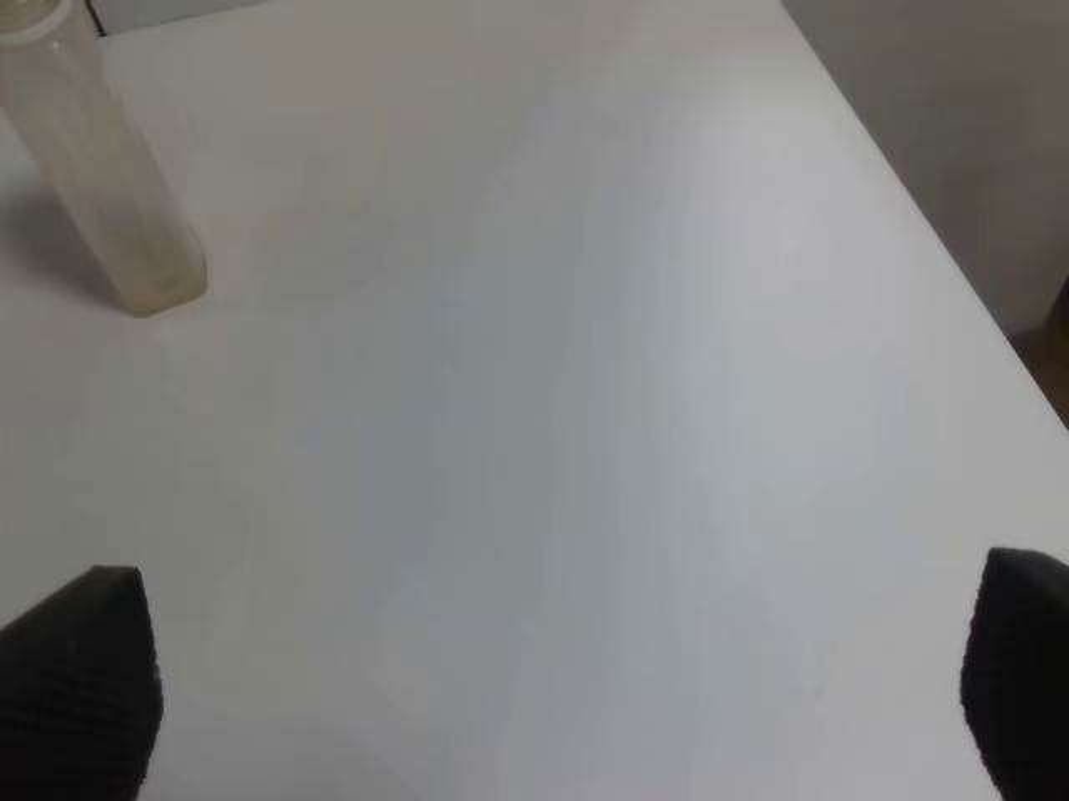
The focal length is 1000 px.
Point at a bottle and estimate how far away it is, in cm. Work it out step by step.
Position in the image: (102, 184)
Opposite edges: (45, 174), (139, 129)
Apparent span = √((139 - 45)² + (174 - 129)²) = 104 px
Actual span ≈ 4.3 cm
Distance = focal length · actual span / apparent span = 1000 · 4.3 / 104 = 41.3 cm
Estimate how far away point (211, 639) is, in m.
0.372
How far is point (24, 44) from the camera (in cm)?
37.4
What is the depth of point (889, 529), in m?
0.377
